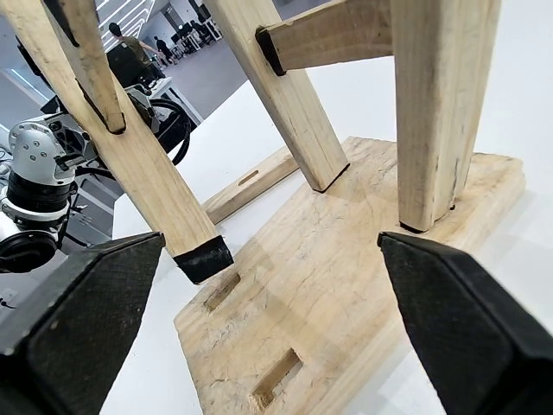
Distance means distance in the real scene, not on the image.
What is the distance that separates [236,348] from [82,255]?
0.438 feet

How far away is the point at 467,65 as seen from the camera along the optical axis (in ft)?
0.311

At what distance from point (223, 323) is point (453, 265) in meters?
0.167

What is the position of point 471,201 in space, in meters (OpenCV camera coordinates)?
(0.112, -0.013, 0.148)

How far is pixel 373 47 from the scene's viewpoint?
11.3 cm

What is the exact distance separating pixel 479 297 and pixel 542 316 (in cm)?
11.9

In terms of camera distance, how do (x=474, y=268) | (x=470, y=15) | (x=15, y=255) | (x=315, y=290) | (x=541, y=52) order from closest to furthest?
(x=474, y=268) < (x=470, y=15) < (x=315, y=290) < (x=541, y=52) < (x=15, y=255)

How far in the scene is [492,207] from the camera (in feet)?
0.487

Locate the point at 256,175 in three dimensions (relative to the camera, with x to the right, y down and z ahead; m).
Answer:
(-0.021, -0.059, 0.321)

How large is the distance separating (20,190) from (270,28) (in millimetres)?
345

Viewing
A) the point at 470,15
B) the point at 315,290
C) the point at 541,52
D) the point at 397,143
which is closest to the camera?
the point at 470,15

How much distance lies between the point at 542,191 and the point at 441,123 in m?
0.114

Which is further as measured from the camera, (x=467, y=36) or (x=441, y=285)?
(x=467, y=36)

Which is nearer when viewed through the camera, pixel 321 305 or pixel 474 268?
pixel 474 268

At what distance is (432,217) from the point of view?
145mm

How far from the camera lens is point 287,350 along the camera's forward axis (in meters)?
0.155

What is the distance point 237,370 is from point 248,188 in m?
0.205

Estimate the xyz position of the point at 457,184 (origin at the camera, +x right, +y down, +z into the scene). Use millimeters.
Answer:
(96, -21, 137)

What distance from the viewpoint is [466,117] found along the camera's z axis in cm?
11.0

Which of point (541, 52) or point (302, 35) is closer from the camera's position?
point (302, 35)

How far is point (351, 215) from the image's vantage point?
0.194 metres

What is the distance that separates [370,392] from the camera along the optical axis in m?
0.148

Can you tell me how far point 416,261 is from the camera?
0.248ft
